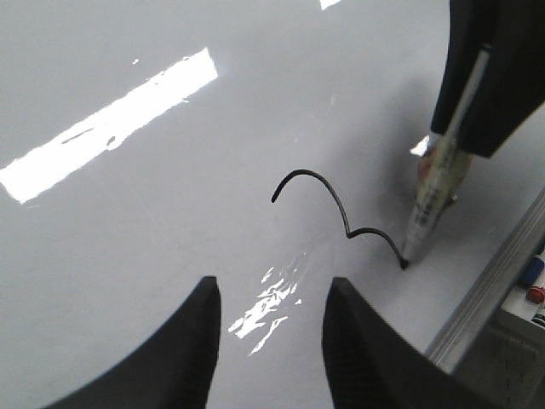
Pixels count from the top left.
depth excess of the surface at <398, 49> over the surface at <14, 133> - 10.3 centimeters
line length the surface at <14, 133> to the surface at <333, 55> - 19.6 centimeters
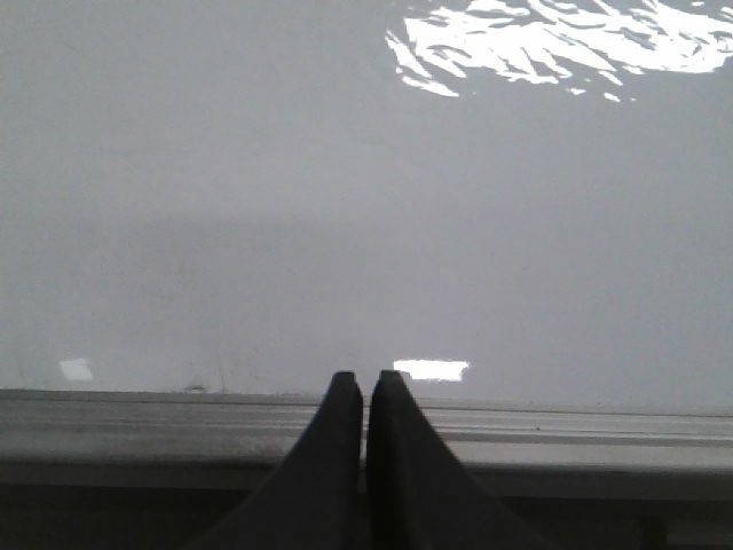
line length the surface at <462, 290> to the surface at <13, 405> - 12.8 centimeters
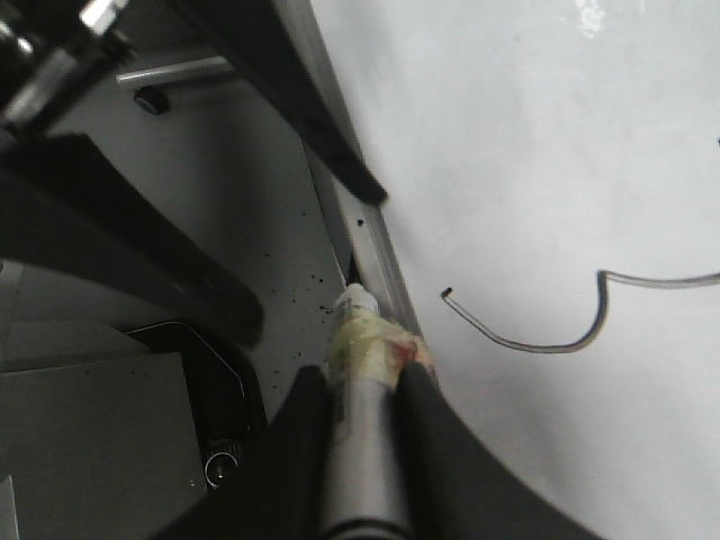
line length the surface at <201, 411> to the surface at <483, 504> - 109.1 centimeters
